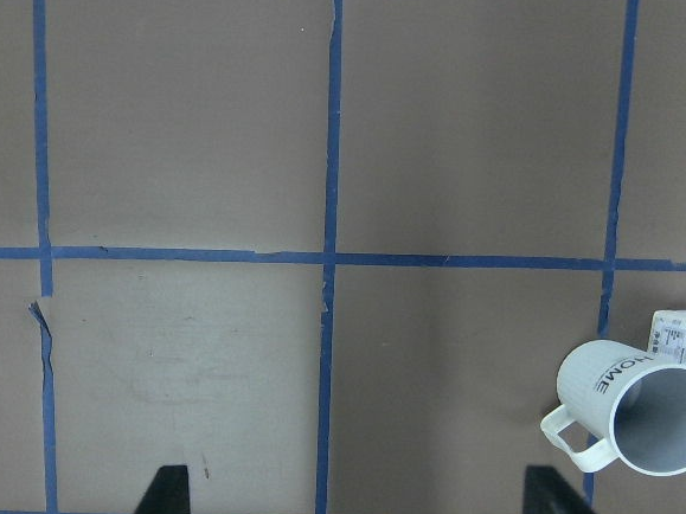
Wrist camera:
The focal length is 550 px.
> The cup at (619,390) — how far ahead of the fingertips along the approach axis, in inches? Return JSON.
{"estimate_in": 9.3}
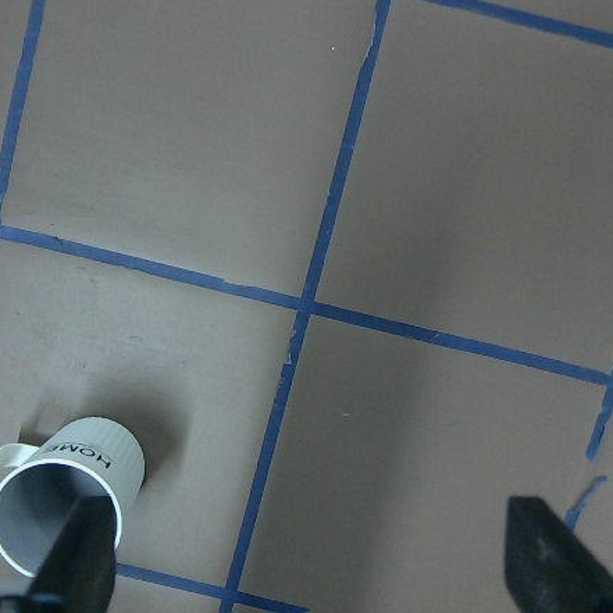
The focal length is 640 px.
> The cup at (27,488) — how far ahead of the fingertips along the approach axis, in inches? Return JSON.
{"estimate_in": 11.0}
